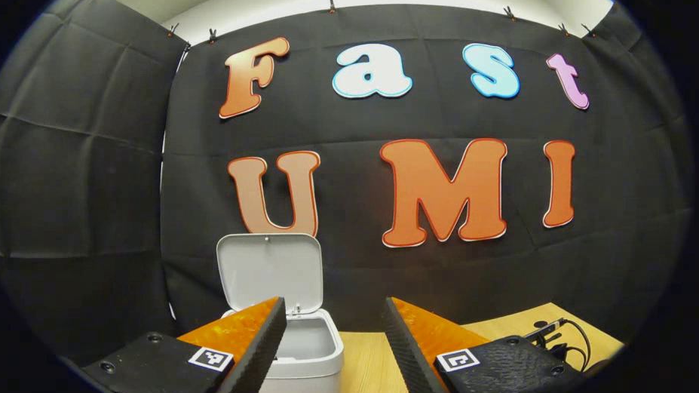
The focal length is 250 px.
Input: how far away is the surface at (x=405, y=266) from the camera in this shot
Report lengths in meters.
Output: Around 0.701m.
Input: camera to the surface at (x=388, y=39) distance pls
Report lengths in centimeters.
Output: Around 70.2cm.
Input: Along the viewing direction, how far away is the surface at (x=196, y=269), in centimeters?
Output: Around 74.6cm.
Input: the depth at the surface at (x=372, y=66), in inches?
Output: Around 28.0in.
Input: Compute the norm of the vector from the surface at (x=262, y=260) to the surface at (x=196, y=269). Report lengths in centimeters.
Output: Around 51.7cm.
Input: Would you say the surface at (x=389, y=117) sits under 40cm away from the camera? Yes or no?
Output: No.
